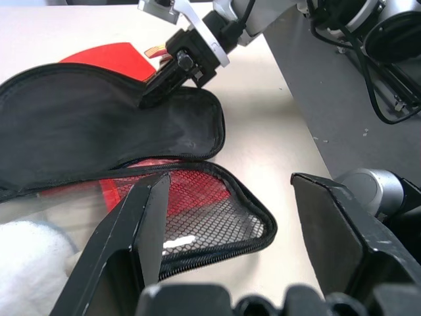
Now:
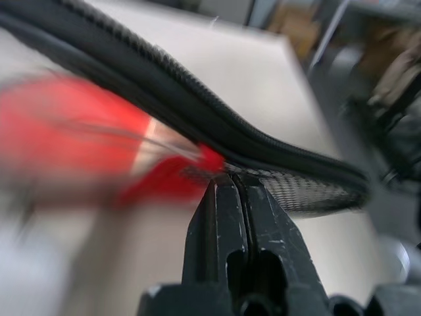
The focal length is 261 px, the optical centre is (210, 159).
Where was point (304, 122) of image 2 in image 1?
[267, 81]
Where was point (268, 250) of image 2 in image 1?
on the gripper
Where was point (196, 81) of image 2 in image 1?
moved
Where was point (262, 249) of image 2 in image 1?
on the gripper
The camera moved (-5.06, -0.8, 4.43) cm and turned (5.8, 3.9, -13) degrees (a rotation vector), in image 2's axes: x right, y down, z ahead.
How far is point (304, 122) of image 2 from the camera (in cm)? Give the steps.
In image 1: (267, 81)
Lens distortion: small
Corrected for the turn = (267, 81) rotated by (-5.8, -3.9, 13) degrees = (260, 122)
Parallax in x = 260 - 304 = -44 px
Pixels from centre = 260 - 210 = 50 px
Depth = (focal length * move right - pixels from centre * move ahead) / parallax = (261 * (-5.06) - 50 * 4.43) / (-44) = (-1320.66 - 221.5) / (-44) = -1542.16 / (-44) = 35.0 cm
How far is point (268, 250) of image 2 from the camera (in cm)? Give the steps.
In image 1: it moves with the camera, so can't triangulate
Estimated depth: about 6.1 cm
